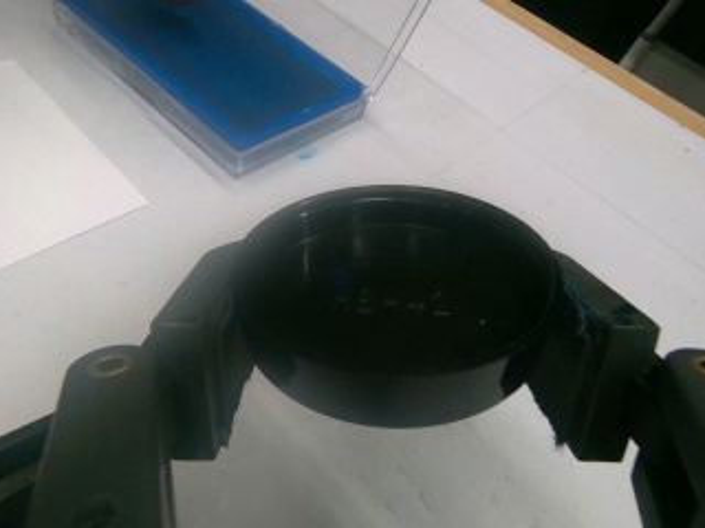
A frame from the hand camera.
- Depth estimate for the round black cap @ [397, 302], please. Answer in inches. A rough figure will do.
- roughly 3in
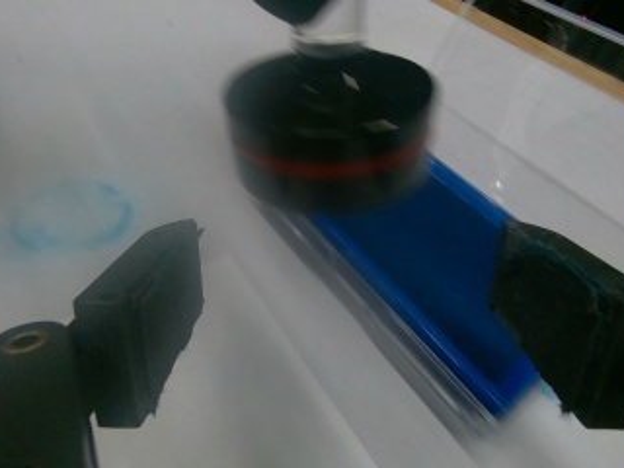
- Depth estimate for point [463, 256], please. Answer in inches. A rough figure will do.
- roughly 7in
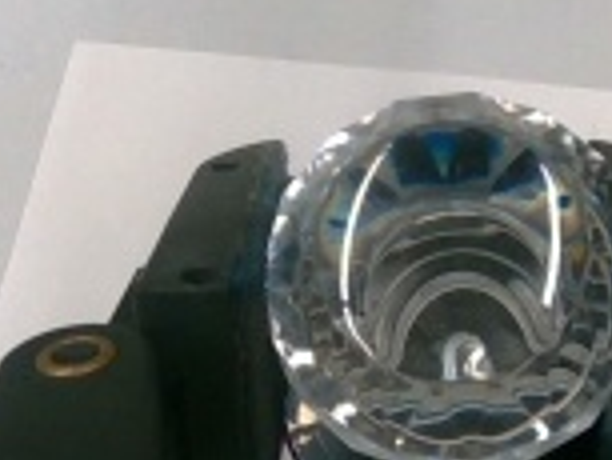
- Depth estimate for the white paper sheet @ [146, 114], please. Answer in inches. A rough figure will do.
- roughly 6in
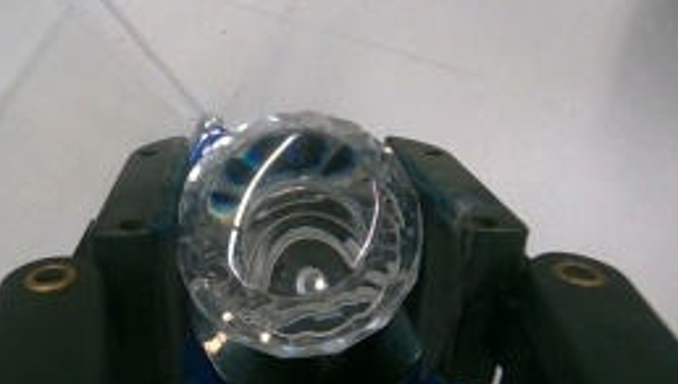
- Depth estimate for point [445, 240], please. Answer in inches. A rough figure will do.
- roughly 4in
